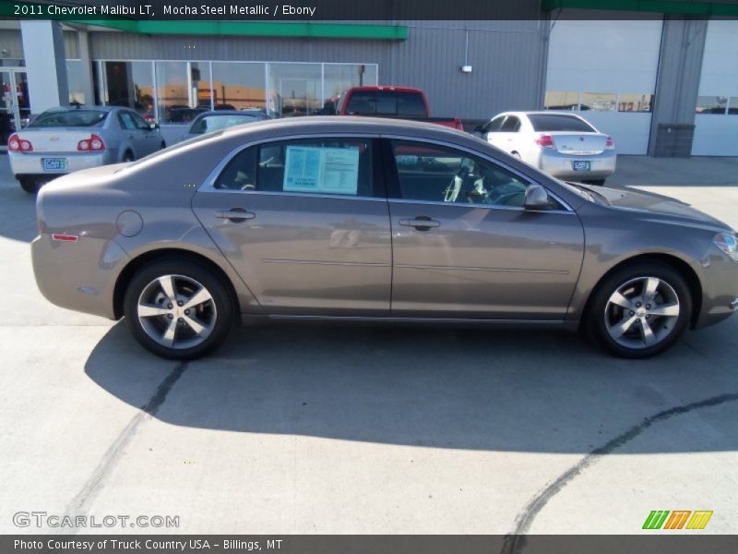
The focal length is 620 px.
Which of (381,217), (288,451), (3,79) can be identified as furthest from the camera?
(3,79)

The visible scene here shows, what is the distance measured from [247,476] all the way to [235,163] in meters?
2.05

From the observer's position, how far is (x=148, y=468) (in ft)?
10.1

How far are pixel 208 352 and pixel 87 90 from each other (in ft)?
56.5

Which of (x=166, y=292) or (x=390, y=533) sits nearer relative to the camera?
(x=390, y=533)

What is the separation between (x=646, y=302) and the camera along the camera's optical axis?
14.1 feet

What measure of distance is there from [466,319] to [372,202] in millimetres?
1020

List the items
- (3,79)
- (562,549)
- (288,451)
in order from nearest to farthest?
(562,549)
(288,451)
(3,79)

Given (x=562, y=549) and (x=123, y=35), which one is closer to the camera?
(x=562, y=549)

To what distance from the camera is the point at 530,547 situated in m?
2.59

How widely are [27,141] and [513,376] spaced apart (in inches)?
357

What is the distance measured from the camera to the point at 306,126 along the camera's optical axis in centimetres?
421

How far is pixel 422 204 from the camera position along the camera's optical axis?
4090 mm

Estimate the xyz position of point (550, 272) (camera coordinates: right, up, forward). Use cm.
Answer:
(121, 3, 415)

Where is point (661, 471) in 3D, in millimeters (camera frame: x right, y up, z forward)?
(1474, -977, 3131)

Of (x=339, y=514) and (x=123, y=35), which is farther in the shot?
(x=123, y=35)

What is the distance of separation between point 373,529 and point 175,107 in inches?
732

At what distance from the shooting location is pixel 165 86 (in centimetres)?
1894

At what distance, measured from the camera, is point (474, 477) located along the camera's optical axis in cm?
305

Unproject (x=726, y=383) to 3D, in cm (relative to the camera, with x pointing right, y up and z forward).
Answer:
(237, -70, 412)

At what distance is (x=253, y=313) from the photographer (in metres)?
4.20

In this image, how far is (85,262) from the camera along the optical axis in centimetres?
407

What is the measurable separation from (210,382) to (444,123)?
7.00m
